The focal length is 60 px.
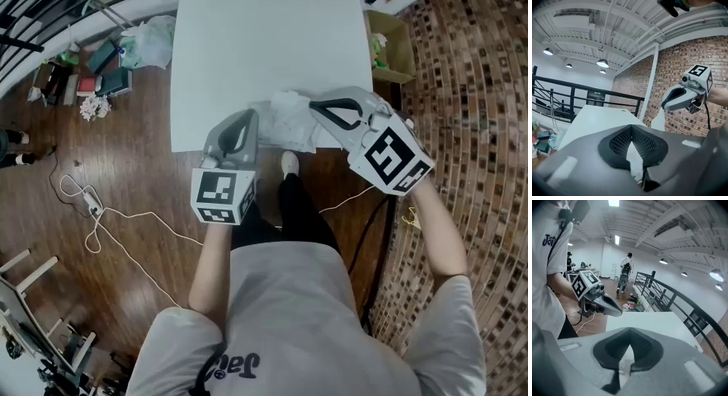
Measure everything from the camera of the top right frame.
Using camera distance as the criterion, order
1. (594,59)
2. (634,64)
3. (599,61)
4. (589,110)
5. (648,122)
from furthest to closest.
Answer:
1. (594,59)
2. (634,64)
3. (599,61)
4. (648,122)
5. (589,110)

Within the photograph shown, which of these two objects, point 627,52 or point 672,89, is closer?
point 672,89

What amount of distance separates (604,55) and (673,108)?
15.023 feet

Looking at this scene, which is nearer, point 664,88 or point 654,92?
point 664,88

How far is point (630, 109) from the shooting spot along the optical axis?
2098 millimetres

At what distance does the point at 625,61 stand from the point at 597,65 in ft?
9.659

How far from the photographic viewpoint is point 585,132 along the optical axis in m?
0.266

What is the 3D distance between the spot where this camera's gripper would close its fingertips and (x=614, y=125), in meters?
0.385

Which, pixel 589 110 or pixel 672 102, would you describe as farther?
pixel 589 110

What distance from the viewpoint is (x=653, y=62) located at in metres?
1.176

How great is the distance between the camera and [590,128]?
0.312m

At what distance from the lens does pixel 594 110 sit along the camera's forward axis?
0.578 metres

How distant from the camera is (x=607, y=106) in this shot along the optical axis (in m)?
6.451

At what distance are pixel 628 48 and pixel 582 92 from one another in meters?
5.563

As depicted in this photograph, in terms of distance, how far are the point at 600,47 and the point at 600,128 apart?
3.217m

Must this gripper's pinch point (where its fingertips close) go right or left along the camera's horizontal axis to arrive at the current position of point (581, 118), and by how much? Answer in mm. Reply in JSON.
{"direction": "left", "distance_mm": 386}

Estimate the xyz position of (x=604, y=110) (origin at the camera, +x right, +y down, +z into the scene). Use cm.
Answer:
(-32.4, 15.2, 68.6)

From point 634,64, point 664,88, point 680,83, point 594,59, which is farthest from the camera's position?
point 594,59

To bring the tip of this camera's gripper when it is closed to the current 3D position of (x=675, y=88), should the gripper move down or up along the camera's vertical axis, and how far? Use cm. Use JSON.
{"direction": "up", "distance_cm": 7.9}

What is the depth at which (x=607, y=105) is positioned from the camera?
6.506 m

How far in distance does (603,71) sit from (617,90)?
2081 millimetres

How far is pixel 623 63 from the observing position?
158.01 inches

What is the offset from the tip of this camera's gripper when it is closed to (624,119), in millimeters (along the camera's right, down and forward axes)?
(-72, 168, 462)

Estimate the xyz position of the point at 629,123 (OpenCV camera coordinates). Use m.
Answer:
(-0.006, 0.236, 0.511)

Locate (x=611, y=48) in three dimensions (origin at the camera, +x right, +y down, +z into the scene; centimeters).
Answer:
(-88.6, -237.6, 219.3)

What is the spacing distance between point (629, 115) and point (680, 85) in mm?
626

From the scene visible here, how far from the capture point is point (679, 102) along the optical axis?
4.42 inches
